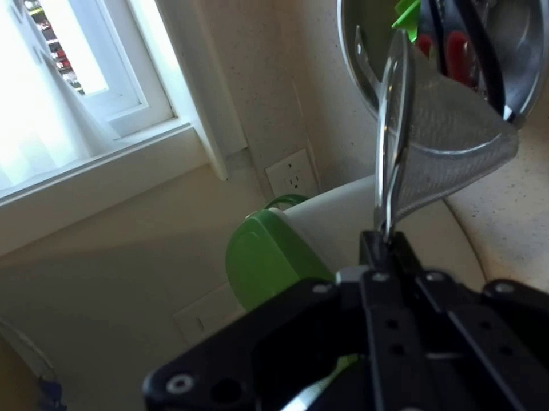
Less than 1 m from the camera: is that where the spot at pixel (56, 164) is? Yes.
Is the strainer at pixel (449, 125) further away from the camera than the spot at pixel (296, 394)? Yes.
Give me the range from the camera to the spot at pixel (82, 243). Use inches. 22.3 in.
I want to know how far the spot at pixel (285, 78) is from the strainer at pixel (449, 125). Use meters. 0.508 m.
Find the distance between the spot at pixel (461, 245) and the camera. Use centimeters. 46.5 cm.
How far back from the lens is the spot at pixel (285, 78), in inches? 24.9 in.
